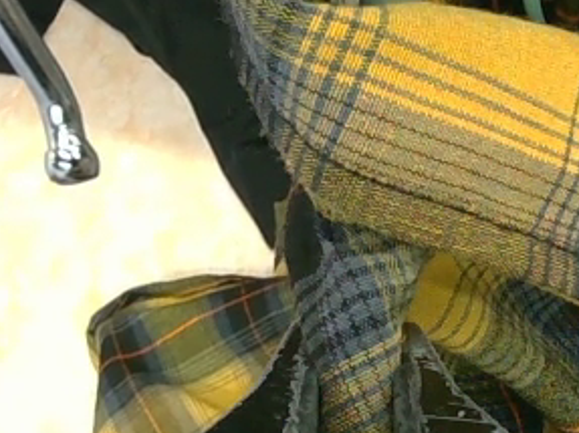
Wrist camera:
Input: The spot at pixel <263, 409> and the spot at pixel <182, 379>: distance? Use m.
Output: 0.437 m
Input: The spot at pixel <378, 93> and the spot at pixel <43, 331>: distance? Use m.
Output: 0.593 m
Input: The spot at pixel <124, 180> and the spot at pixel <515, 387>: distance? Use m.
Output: 0.560 m
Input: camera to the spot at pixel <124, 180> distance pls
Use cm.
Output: 67.7 cm
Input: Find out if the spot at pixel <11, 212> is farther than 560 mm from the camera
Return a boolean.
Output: true
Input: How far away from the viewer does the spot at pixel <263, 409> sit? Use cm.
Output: 10.1 cm
